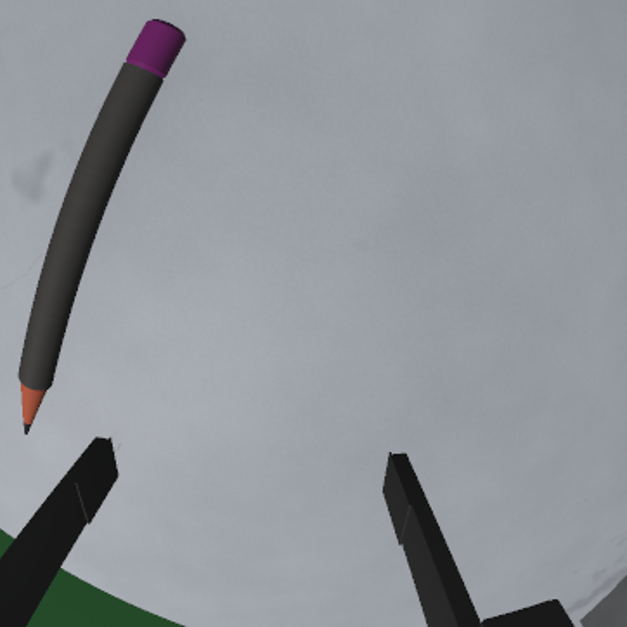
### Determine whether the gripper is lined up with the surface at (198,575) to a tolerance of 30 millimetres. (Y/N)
N.

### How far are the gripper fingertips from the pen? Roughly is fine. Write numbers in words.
Seventy-seven millimetres.

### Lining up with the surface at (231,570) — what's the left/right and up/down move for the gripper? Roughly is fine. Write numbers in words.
Nine millimetres left and fifty-two millimetres down.

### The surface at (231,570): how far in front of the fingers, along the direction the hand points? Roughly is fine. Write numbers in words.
Six millimetres.

